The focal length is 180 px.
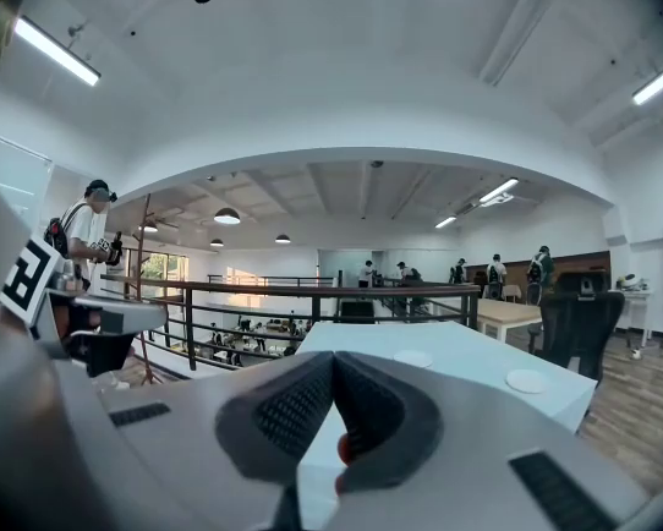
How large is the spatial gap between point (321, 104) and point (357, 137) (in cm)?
57.5

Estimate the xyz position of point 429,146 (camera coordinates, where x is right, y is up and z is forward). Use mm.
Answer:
(841, 1015, 1296)

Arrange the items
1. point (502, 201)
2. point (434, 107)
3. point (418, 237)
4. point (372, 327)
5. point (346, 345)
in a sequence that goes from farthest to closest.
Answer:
point (418, 237) > point (502, 201) > point (434, 107) > point (372, 327) > point (346, 345)

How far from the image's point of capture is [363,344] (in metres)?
0.855

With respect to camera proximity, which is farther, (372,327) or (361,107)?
(361,107)

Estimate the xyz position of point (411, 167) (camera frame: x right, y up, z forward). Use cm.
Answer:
(183.3, 224.6, 371.8)

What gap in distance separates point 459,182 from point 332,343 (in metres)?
5.012

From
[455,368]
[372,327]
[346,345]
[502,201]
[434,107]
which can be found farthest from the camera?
[502,201]

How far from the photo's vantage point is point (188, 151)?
1.555 meters

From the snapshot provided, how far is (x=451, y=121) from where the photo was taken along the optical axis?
1300 mm

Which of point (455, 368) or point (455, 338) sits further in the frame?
point (455, 338)

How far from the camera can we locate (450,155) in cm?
130.7

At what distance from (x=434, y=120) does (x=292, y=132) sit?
52.57 inches

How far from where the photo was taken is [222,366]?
5.032 feet

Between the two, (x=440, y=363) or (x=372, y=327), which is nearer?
(x=440, y=363)

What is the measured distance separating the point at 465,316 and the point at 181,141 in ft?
11.368

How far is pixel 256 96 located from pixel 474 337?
285.6cm

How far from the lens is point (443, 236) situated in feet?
17.322

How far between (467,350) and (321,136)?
71.41 inches

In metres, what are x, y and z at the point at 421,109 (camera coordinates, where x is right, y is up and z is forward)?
(0.865, 1.498, 1.343)

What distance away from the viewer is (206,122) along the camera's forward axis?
1560 mm

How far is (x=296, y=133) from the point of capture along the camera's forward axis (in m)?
1.431

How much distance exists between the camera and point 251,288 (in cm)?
143.3
